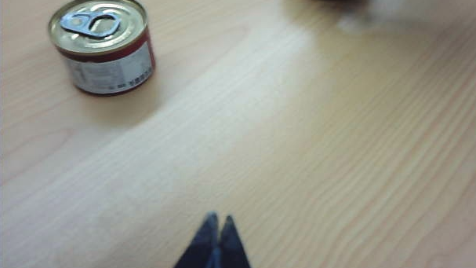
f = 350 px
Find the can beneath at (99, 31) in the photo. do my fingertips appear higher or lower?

lower

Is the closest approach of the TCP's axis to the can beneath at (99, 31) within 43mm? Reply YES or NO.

NO

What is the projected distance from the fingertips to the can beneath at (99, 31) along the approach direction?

126mm

